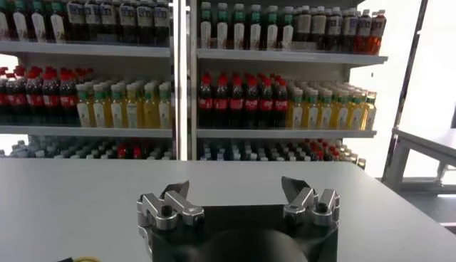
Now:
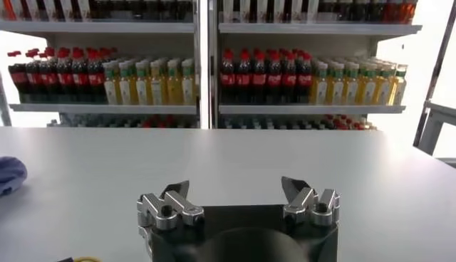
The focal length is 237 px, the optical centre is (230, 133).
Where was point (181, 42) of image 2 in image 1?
[157, 66]
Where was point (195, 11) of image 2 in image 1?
[172, 36]
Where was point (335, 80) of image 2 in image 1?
[310, 106]
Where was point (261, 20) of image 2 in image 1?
[238, 47]
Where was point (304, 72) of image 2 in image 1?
[280, 97]
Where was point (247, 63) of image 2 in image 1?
[225, 87]
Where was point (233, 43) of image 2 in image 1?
[211, 68]
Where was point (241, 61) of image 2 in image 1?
[219, 86]
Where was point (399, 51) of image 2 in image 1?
[369, 79]
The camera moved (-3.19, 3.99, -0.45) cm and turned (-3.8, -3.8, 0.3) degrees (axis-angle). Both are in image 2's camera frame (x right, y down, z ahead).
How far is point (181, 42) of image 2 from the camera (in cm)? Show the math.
In image 1: (157, 66)
Lens distortion: small
Corrected for the turn = (157, 66) rotated by (3.8, 3.8, -0.3) degrees = (172, 50)
Shift in x = 172 − 181 = -9 px, too small to triangulate
Estimated depth ≈ 135.4 cm
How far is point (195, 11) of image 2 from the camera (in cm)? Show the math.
In image 1: (172, 36)
Lens distortion: small
Corrected for the turn = (172, 36) rotated by (3.8, 3.8, -0.3) degrees = (186, 19)
Shift in x = 186 − 195 = -9 px, too small to triangulate
Estimated depth ≈ 87.7 cm
